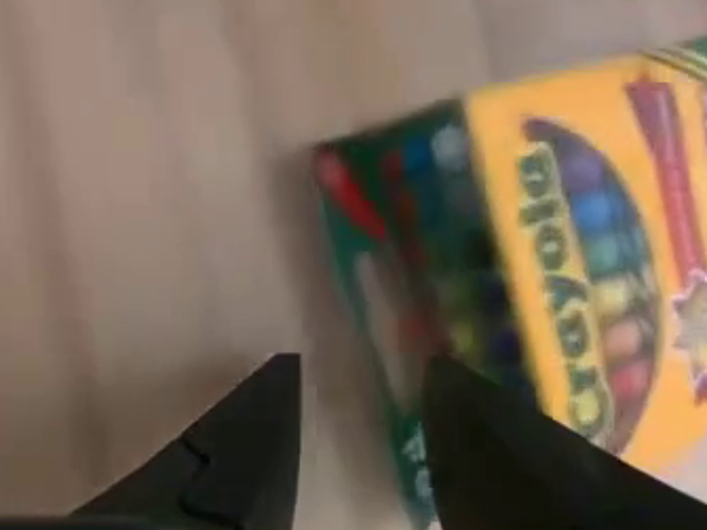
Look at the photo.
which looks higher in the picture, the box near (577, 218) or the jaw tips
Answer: The box near (577, 218).
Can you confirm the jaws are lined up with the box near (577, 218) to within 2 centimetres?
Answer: No.
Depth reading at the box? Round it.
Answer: ~11 centimetres.
